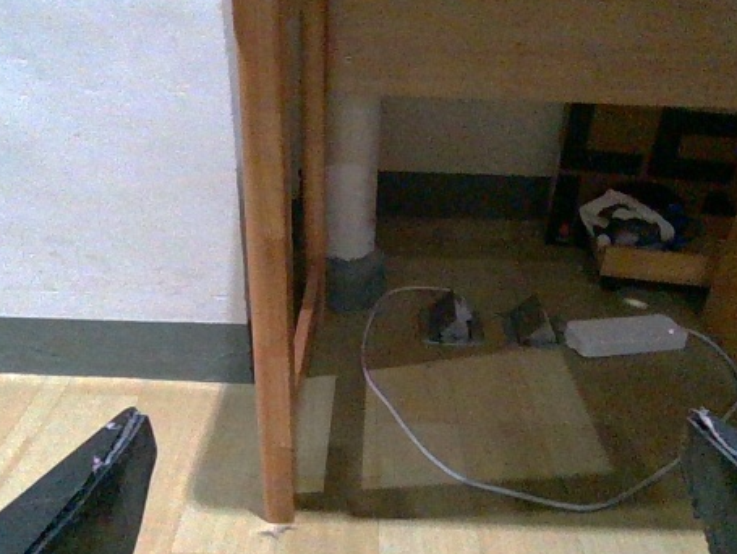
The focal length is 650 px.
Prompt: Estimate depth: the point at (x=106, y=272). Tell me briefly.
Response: Somewhere near 1055 millimetres.

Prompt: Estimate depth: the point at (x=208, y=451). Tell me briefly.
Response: Somewhere near 845 millimetres.

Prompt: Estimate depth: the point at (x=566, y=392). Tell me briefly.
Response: Somewhere near 940 millimetres.

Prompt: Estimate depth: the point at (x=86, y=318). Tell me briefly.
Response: Somewhere near 1097 millimetres.

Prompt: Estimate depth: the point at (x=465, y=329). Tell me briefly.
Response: Somewhere near 1040 millimetres.

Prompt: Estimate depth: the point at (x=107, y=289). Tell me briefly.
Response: Somewhere near 1072 millimetres.

